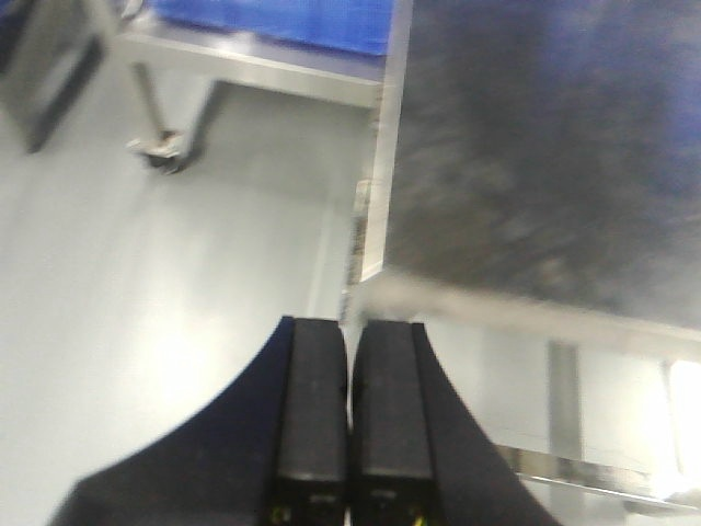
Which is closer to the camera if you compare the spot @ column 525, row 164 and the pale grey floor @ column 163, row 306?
The spot @ column 525, row 164.

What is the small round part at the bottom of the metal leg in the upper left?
It looks like a caster wheel.

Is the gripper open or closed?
Closed, or very nearly so.

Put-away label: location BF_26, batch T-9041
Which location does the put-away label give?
The label gives location BF_26.

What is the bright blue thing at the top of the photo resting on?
It appears to be resting on a metal surface with a pale silver edge.

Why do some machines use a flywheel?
A flywheel stores energy as it spins, which helps keep the machine's speed steady.

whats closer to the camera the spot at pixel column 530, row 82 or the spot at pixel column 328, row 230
The spot at pixel column 530, row 82.

